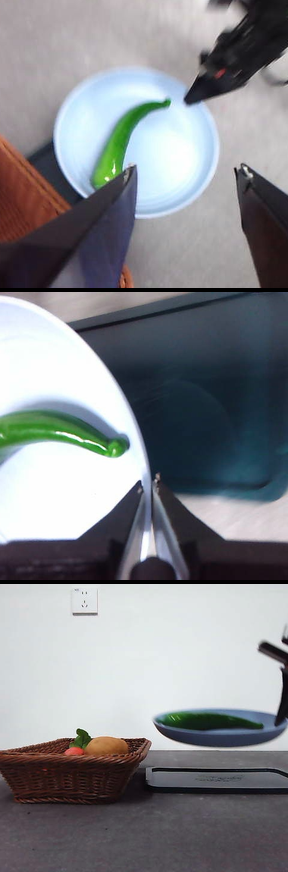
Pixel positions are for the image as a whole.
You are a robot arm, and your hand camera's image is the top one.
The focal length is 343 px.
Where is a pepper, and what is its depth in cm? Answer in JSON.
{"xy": [123, 141], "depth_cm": 48.4}
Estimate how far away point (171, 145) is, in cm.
54.1
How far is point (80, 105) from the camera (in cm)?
51.9
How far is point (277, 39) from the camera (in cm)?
39.6
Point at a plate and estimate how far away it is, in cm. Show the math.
Pixel: (175, 159)
Endpoints: (60, 109), (215, 171)
Apparent span = sqrt((215 - 60)**2 + (171 - 109)**2) = 167 px
Real span ~ 24.0 cm
Distance from the camera = focal length * real span / apparent span = 343 * 24.0 / 167 = 49.3 cm
